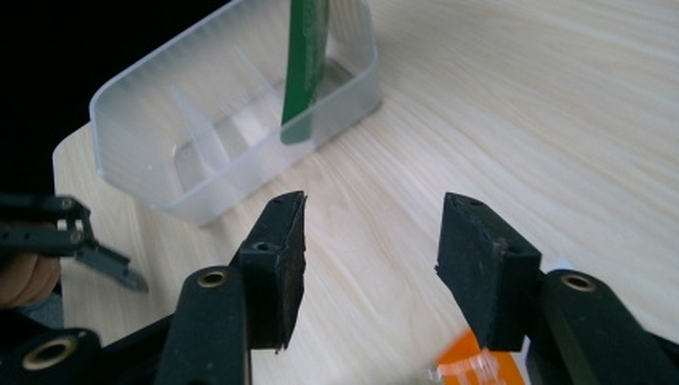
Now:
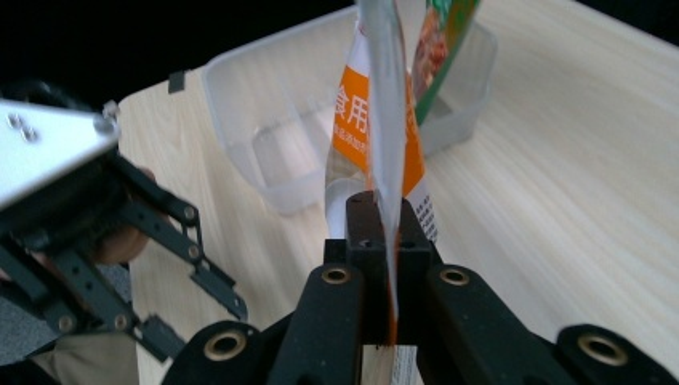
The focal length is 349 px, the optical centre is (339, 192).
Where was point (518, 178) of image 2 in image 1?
[429, 141]
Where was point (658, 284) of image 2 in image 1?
[573, 225]
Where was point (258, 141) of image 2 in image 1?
[179, 158]
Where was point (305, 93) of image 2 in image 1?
[214, 100]
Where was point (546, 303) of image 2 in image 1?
hidden
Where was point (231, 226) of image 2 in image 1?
[155, 249]
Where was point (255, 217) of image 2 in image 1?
[176, 235]
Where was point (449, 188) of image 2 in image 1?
[360, 166]
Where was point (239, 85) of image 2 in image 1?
[139, 107]
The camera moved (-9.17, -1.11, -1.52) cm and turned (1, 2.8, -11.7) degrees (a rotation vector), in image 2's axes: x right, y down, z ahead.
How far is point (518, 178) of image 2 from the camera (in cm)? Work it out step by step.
Match in image 1: (429, 141)
Lens distortion: small
Corrected for the turn = (429, 141) rotated by (-1, -2.8, 11.7) degrees = (419, 165)
Parallax in x = 419 - 518 = -99 px
Pixels from centre = 419 - 339 = 80 px
Depth = (focal length * move right - pixels from centre * move ahead) / parallax = (349 * (-9.17) - 80 * (-1.52)) / (-99) = (-3200.33 - (-121.6)) / (-99) = -3078.73 / (-99) = 31.1 cm
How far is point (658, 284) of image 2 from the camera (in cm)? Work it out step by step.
Match in image 1: (573, 225)
Lens distortion: small
Corrected for the turn = (573, 225) rotated by (-1, -2.8, 11.7) degrees = (538, 274)
Parallax in x = 538 - 658 = -120 px
Pixels from centre = 538 - 339 = 199 px
Depth = (focal length * move right - pixels from centre * move ahead) / parallax = (349 * (-9.17) - 199 * (-1.52)) / (-120) = (-3200.33 - (-302.48)) / (-120) = -2897.85 / (-120) = 24.1 cm
